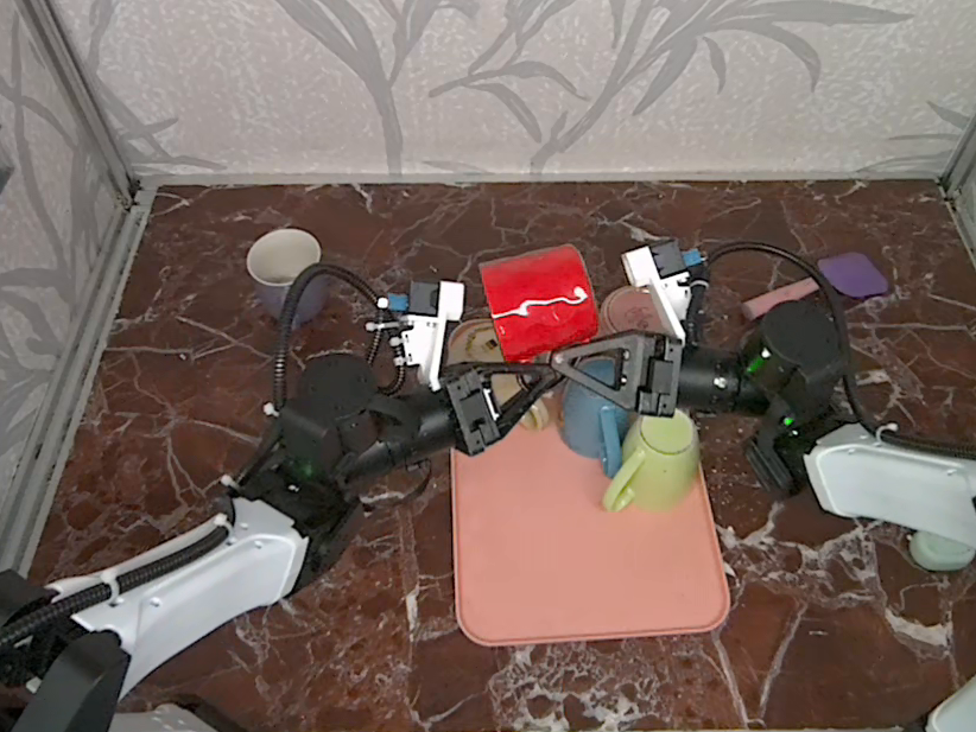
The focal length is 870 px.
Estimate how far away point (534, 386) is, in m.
0.74
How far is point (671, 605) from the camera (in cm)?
85.9
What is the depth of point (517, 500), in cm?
92.4
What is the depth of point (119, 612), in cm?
47.4
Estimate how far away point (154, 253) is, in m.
1.16
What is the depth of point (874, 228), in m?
1.20
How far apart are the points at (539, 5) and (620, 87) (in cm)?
16.9
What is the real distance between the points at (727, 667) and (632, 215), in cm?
58.6
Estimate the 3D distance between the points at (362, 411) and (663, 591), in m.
0.42
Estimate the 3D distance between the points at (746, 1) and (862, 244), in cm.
36.5
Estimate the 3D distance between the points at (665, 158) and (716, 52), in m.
0.19
